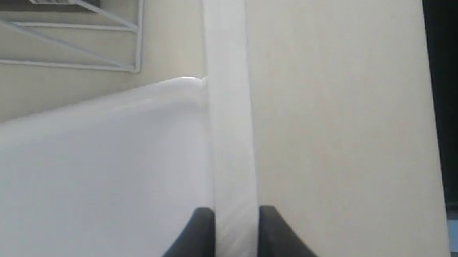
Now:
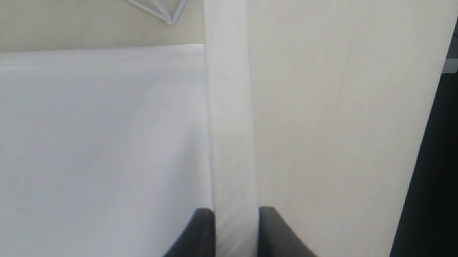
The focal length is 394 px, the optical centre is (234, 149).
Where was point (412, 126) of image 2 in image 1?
[414, 62]
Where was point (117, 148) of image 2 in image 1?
[138, 207]
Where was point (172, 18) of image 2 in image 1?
[135, 67]
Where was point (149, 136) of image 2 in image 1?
[162, 183]
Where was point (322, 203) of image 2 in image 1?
[353, 177]
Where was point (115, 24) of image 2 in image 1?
[88, 94]
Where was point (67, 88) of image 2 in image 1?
[72, 171]
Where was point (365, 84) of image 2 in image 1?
[347, 42]
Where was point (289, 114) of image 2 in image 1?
[284, 105]
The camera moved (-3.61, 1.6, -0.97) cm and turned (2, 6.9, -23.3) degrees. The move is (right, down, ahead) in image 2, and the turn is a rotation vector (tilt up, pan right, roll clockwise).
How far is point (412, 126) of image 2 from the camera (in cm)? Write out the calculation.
Match in image 1: (414, 62)
Lens distortion: small
With the camera's turn undone = (414, 62) rotated by (-2, -6.9, 23.3) degrees = (376, 145)
Disparity in x = 376 - 412 = -36 px
Pixels from centre = 376 - 234 = 142 px
Depth = (focal length * move right - pixels from centre * move ahead) / disparity = (394 * (-3.61) - 142 * (-0.97)) / (-36) = (-1422.34 - (-137.74)) / (-36) = -1284.6 / (-36) = 35.7 cm
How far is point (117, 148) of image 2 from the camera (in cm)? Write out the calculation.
Match in image 1: (138, 207)
Lens distortion: small
With the camera's turn undone = (138, 207) rotated by (-2, -6.9, 23.3) degrees = (68, 169)
Disparity in x = 68 - 117 = -49 px
Pixels from centre = 68 - 234 = -166 px
Depth = (focal length * move right - pixels from centre * move ahead) / disparity = (394 * (-3.61) - (-166) * (-0.97)) / (-49) = (-1422.34 - 161.02) / (-49) = -1583.36 / (-49) = 32.3 cm
